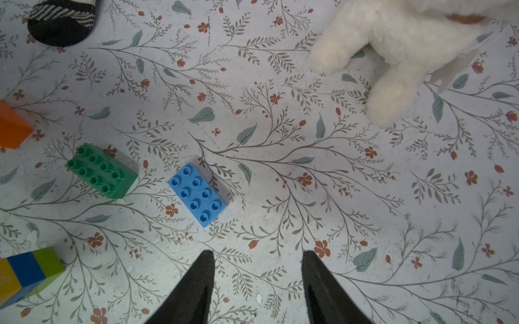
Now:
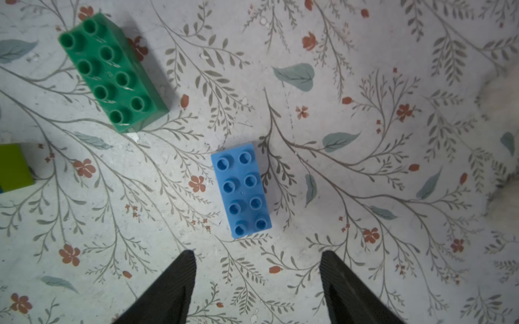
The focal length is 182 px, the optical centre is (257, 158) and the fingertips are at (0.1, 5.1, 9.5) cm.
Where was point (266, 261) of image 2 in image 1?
[243, 240]
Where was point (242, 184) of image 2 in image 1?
[192, 188]
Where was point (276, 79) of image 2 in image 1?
[192, 124]
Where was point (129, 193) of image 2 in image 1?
[129, 242]
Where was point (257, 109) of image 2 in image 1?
[189, 145]
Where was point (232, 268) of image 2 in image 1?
[221, 260]
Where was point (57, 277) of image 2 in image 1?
out of view
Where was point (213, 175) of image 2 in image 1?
[179, 198]
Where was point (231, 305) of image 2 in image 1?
[235, 295]
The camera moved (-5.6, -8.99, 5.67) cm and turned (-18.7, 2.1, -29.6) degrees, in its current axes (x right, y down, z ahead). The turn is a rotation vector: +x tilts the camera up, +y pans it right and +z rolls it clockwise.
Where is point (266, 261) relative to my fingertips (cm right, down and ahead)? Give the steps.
In image 1: (243, 240)
Lens distortion: small
Without the rotation = (243, 240) rotated by (18.7, -2.1, 29.6) degrees = (216, 161)
Shift in y = 161 − 261 = -100 px
Pixels from centre = 161 − 158 = 3 px
Depth = (focal length × move down − pixels from centre × move ahead) / shift = (182 × (-8.99) − 3 × 5.67) / (-100) = (-1636.18 − 17.01) / (-100) = -1653.19 / (-100) = 16.5 cm
Right of the camera ≈ 0.8 cm
Down from the camera ≈ 8.7 cm
From the fingertips = (right, down, depth) − fingertips = (0.8, 8.7, 16.5) − (0.1, 5.1, 9.5) = (0.7, 3.6, 7.0) cm
Is that point where the fingertips would close? no
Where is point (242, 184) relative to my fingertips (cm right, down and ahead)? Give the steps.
In image 1: (192, 188)
Lens distortion: small
Without the rotation = (192, 188) rotated by (18.7, -2.1, 29.6) degrees = (191, 91)
Shift in y = 91 − 184 = -93 px
Pixels from centre = 91 − 158 = -67 px
Depth = (focal length × move down − pixels from centre × move ahead) / shift = (182 × (-8.99) − (-67) × 5.67) / (-93) = (-1636.18 − (-379.89)) / (-93) = -1256.29 / (-93) = 13.5 cm
Right of the camera = (x − centre x) × depth / focal length = (242 − 257) × 13.5 / 182 = -1.1 cm
Down from the camera = (y − centre y) × depth / focal length = (184 − 158) × 13.5 / 182 = 1.9 cm
From the fingertips = (right, down, depth) − fingertips = (-1.1, 1.9, 13.5) − (0.1, 5.1, 9.5) = (-1.2, -3.2, 4.0) cm
Is that point where the fingertips would close? no
